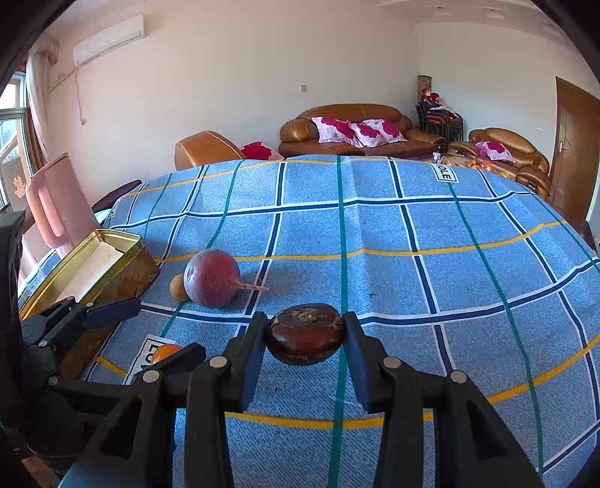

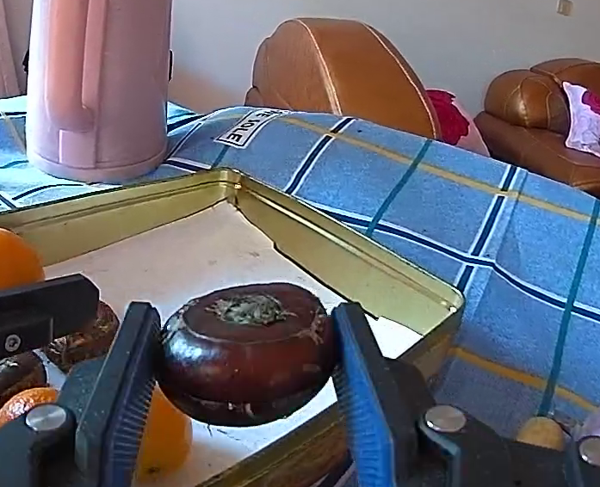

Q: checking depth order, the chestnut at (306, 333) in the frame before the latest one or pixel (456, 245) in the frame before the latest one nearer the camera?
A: The chestnut at (306, 333) in the frame before the latest one is in front.
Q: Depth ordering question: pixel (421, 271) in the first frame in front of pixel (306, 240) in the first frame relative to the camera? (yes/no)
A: Yes.
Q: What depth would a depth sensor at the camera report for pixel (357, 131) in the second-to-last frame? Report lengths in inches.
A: It's 83.7 inches away.
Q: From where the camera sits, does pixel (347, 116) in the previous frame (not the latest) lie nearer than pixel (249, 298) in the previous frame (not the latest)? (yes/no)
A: No.
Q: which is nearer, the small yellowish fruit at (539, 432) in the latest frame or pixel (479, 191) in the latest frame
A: The nearer one is the small yellowish fruit at (539, 432) in the latest frame.
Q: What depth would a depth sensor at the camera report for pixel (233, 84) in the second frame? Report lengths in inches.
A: 96.5 inches from the camera.
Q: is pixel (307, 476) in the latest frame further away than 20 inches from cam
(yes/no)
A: No.
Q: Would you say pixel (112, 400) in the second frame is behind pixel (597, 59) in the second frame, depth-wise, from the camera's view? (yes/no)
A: No.
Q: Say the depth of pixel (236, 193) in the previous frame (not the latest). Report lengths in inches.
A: 12.1 inches, roughly.
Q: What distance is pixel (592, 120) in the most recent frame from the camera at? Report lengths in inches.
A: Somewhere near 82.1 inches.
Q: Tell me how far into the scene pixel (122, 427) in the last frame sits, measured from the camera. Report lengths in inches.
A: That's 3.2 inches.
